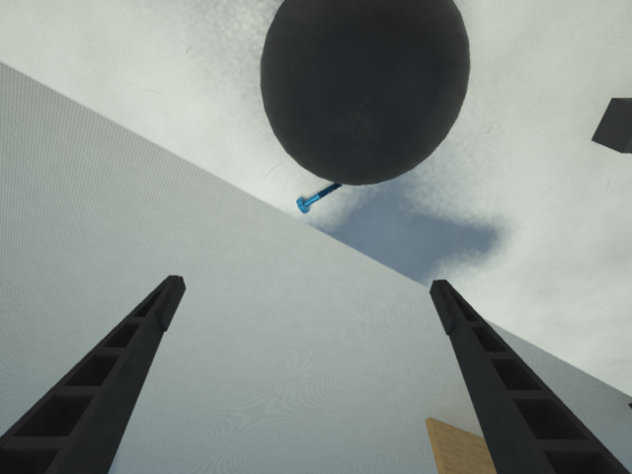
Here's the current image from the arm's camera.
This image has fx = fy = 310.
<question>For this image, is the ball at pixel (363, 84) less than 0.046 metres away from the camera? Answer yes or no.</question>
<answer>No</answer>
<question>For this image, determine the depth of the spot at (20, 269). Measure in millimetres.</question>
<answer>1233 millimetres from the camera.</answer>
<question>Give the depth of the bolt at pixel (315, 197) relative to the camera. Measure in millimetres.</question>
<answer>About 177 millimetres.</answer>
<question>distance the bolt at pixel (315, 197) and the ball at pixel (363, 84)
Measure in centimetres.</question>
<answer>Close to 9.6 centimetres.</answer>
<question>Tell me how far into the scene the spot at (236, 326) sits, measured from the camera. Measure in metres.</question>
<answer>About 1.382 metres.</answer>
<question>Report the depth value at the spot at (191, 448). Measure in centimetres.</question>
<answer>The camera is 206.6 centimetres from the spot at (191, 448).</answer>
